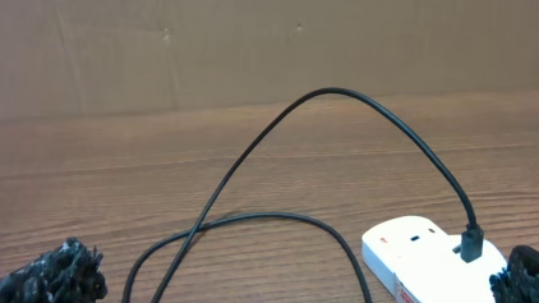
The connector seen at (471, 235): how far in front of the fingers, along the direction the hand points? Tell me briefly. Close to 12.9 centimetres.
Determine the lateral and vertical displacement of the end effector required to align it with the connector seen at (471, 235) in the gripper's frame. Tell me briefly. You'd move 10.2 centimetres right and 10.3 centimetres down.
